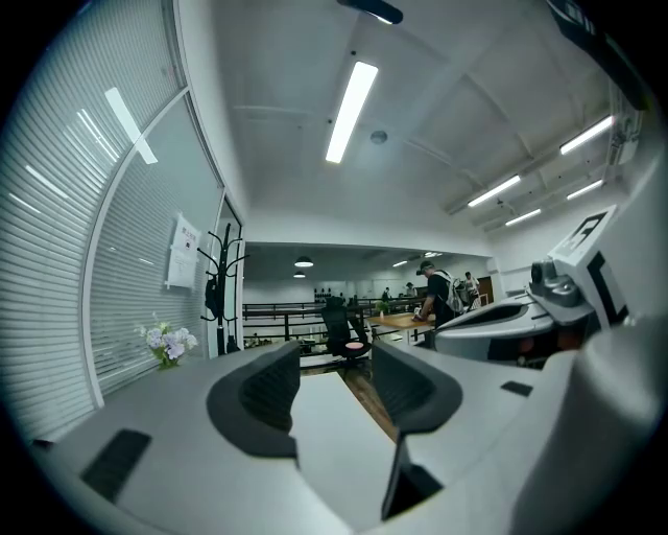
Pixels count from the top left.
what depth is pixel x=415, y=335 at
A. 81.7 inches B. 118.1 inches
B.
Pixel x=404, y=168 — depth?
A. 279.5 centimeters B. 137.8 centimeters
A.
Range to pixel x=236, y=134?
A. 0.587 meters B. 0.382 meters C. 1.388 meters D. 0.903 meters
C.
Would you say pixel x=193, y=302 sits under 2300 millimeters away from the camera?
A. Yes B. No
A.
